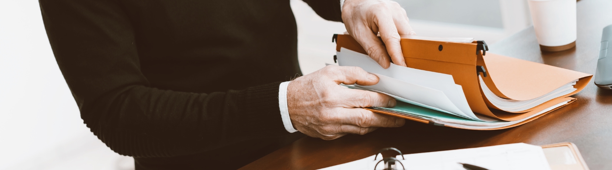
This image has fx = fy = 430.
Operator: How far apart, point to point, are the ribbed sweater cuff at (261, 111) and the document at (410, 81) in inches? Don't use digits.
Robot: nine inches
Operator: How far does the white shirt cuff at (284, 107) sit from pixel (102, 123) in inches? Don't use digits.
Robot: thirteen inches
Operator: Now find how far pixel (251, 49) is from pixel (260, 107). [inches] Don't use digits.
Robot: twelve inches
